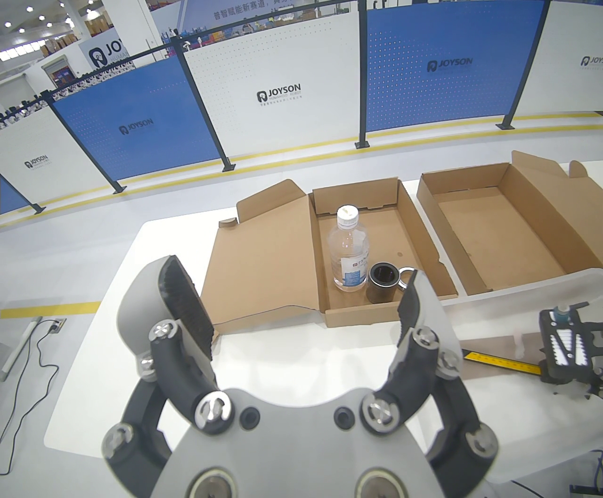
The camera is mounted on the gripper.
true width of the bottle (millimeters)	61
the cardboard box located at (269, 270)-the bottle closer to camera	bottle
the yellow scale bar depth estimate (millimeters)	334
